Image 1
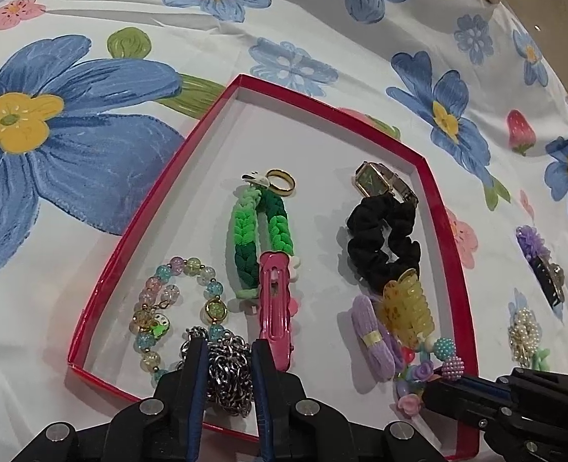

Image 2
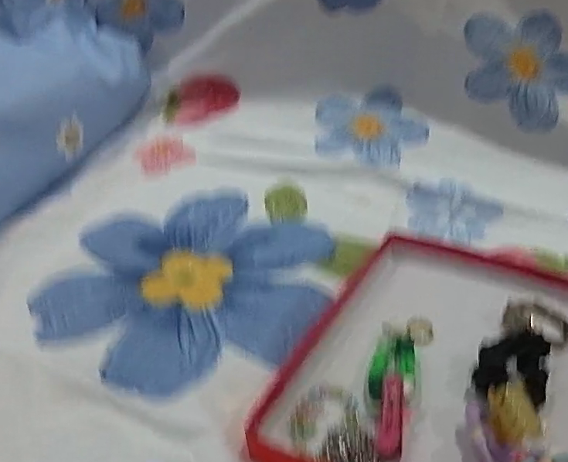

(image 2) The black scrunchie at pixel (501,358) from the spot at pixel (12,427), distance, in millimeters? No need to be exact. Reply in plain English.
About 354 mm apart.
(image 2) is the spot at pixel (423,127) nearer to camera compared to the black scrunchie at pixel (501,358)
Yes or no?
no
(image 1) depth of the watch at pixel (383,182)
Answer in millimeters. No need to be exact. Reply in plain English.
Approximately 251 mm.
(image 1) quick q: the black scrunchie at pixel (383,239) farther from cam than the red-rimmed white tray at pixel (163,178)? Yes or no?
yes
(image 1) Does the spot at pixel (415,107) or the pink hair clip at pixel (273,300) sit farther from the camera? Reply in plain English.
Farther: the spot at pixel (415,107)
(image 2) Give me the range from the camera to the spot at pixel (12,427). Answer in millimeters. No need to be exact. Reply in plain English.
Around 269 mm.
